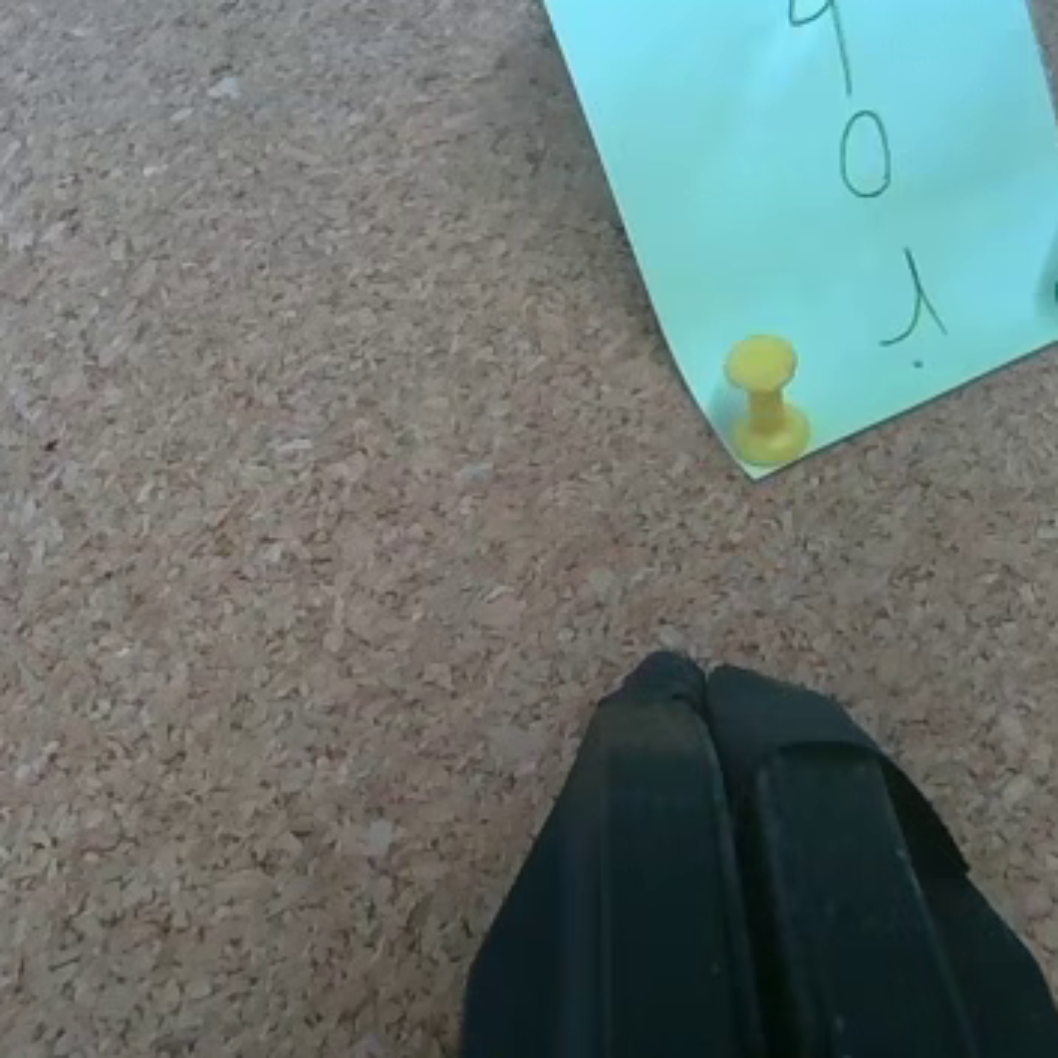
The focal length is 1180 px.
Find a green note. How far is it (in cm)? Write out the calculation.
Pixel: (811, 79)
Endpoints: (614, 185), (1033, 34)
Span in pixels = √((1033 − 614)² + (185 − 34)²) = 445 px
True span ≈ 4.9 cm
Depth = focal length × true span / span in pixels = 1180 × 4.9 / 445 = 13.0 cm
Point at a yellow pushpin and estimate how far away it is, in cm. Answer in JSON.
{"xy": [769, 437], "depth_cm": 12.0}
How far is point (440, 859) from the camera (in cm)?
10.3
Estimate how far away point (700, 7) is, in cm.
12.0
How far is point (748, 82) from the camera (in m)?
0.124
